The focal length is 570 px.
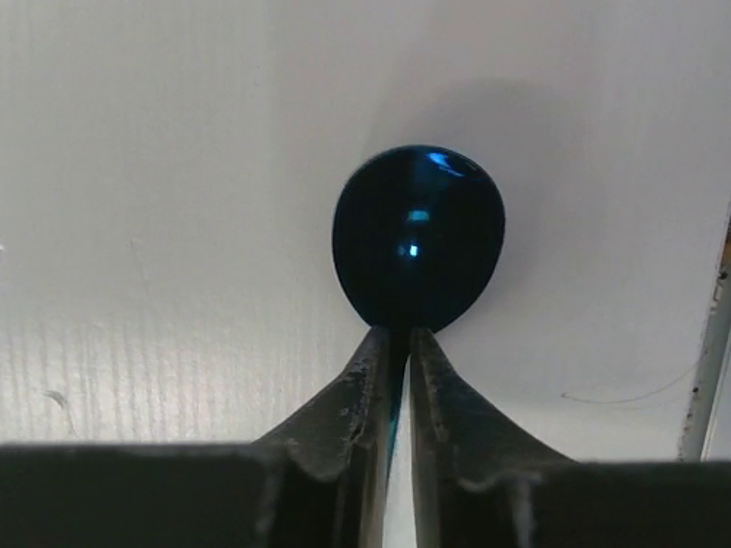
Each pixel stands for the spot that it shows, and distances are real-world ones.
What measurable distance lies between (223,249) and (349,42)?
0.201 feet

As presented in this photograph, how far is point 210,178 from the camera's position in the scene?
149 millimetres

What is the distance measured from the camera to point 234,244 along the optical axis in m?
0.152

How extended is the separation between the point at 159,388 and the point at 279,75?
3.65 inches

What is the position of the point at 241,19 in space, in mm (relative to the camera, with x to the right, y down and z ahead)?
(-30, -61, 138)

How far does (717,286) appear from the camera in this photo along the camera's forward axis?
0.454 feet

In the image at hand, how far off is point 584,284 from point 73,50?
0.141m

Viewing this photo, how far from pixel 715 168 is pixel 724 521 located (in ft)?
0.406

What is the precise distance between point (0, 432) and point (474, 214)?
0.507 feet

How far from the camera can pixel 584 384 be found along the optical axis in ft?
0.481

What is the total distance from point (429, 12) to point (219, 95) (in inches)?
2.16

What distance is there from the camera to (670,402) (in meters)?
0.144

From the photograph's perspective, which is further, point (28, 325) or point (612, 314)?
point (28, 325)

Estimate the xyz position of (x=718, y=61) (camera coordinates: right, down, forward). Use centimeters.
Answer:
(8.1, -4.9, 12.5)

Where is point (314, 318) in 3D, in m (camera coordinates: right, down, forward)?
(-0.013, 0.012, 0.153)

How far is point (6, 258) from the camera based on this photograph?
16.3 cm

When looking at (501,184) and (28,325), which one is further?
(28,325)

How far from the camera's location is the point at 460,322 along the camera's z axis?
0.148 metres

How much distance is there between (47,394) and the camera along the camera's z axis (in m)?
0.171

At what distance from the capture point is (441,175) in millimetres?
132

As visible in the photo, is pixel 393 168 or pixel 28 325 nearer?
pixel 393 168
